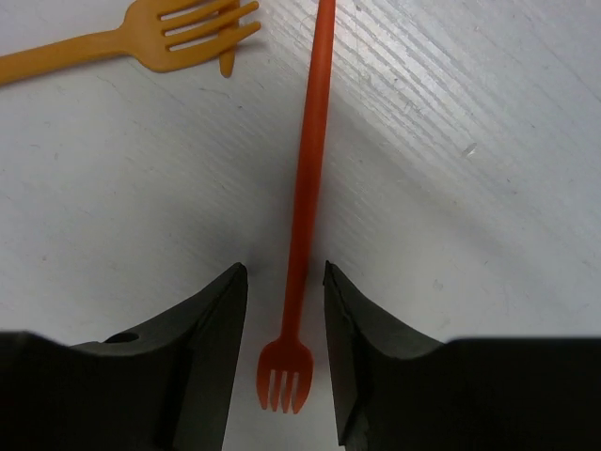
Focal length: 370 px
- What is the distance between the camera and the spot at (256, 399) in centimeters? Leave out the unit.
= 17.3
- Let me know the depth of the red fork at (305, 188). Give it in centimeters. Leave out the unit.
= 13.7
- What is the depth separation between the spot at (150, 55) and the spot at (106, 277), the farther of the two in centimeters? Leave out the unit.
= 3.1
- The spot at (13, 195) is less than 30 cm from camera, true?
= Yes
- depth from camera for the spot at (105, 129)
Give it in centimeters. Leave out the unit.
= 13.5
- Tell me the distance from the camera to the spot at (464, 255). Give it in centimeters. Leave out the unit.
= 14.3
